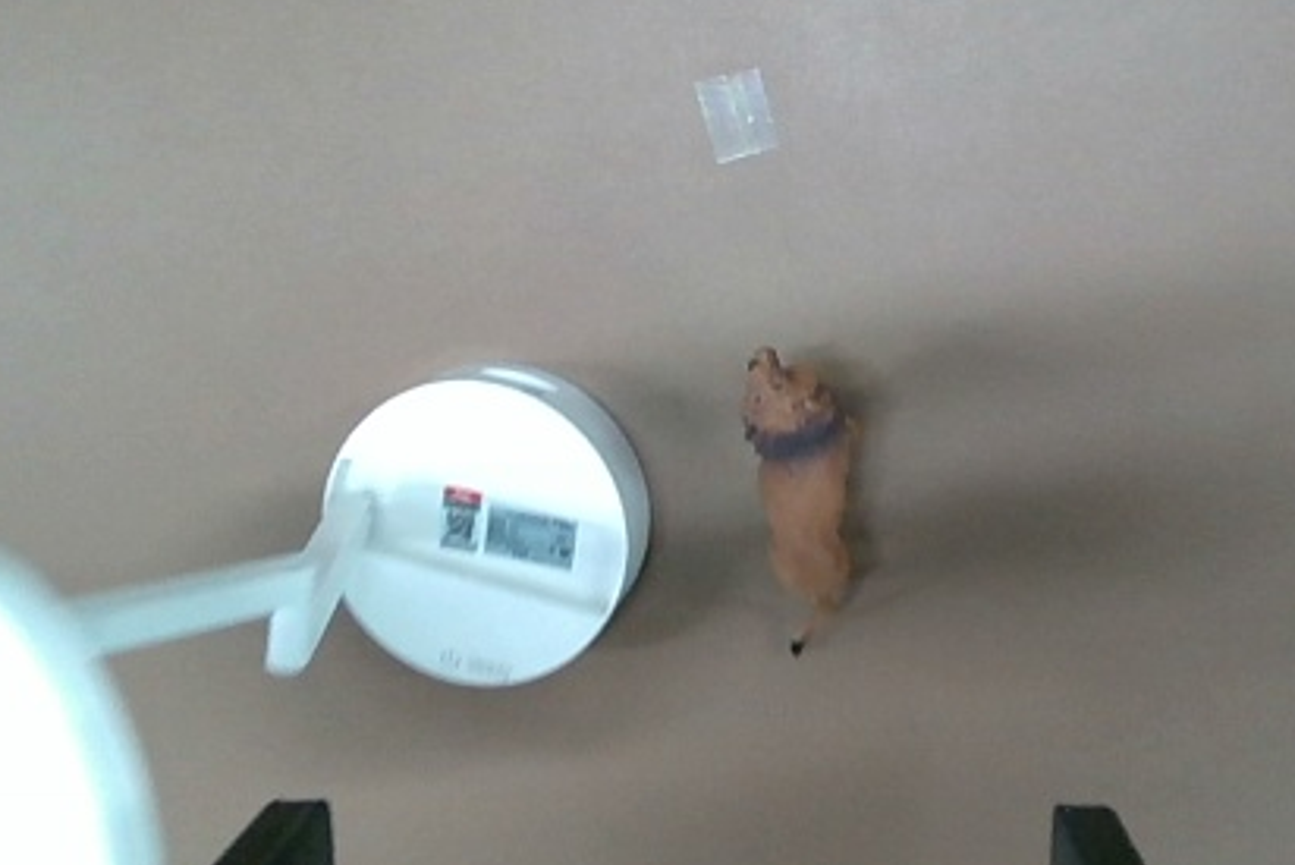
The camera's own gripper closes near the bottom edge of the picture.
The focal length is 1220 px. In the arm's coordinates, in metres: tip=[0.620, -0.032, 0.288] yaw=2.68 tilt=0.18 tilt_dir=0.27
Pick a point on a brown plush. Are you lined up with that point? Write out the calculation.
Brown plush: at (796, 423)
Where the gripper would land: (839, 411)
Error right in the picture ~ -0.013 m
Error up in the picture ~ -0.001 m
Picture right, in the arm's axes = (cos(yaw), sin(yaw)) = (cos(2.68), sin(2.68)) = (-0.895, 0.445)
Picture up, in the arm's axes = (-sin(yaw), cos(yaw)) = (-0.445, -0.895)
Move = error right * picture right + error up * picture up = -0.013 * (-0.895, 0.445) + (-0.001) * (-0.445, -0.895) = (0.012, -0.005) m
New position = tip + move = (0.620, -0.032) + (0.012, -0.005) = (0.632, -0.037) m
Distance to move = sqrt(0.012**2 + (-0.005)**2) = 0.013 m
Lined up (within 0.02 m)? 0.013 < 0.02, so yes
